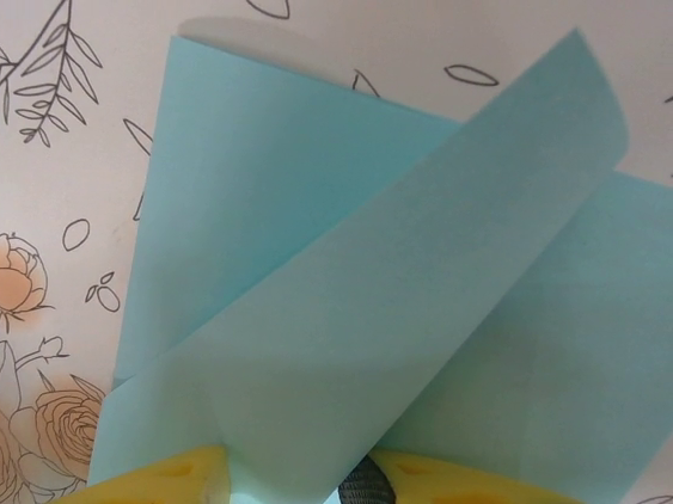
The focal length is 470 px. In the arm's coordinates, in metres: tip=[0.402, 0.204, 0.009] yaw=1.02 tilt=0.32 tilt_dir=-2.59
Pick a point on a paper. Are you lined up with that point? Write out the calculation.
Paper: pixel (326, 349)
Spot straight below the gripper: (299, 464)
Error right in the picture ≈ 0.007 m
Error up in the picture ≈ 0.029 m
Picture right, in the arm's axes = (cos(yaw), sin(yaw)) = (cos(1.02), sin(1.02)) = (0.523, 0.852)
Picture up, in the arm's axes = (-sin(yaw), cos(yaw)) = (-0.852, 0.523)
Move = error right × picture right + error up × picture up = 0.007 × (0.523, 0.852) + 0.029 × (-0.852, 0.523) = (-0.021, 0.021) m
Target = tip + move = (0.402, 0.204) + (-0.021, 0.021) = (0.381, 0.225) m
Length of the move = √((-0.021)² + 0.021²) = 0.030 m
Lined up (within 0.02 m)? 0.030 ≥ 0.02, so no
